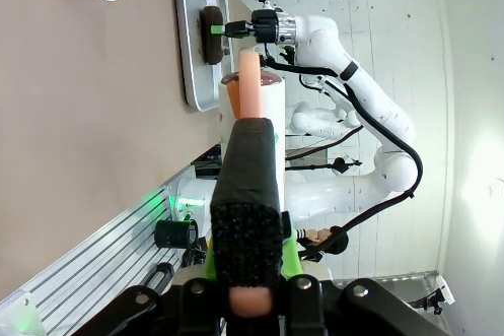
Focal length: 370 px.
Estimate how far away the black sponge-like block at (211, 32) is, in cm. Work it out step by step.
True size ≈ 16.3 cm
Edges: (211, 6), (211, 64)
Size in the image = 64 − 6 = 58 px
Distance = focal length × true size ÷ size in the image = 370 × 16.3 ÷ 58 = 104.0 cm
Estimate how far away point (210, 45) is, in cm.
101.2
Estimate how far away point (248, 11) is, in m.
2.802
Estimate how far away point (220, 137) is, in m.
1.116
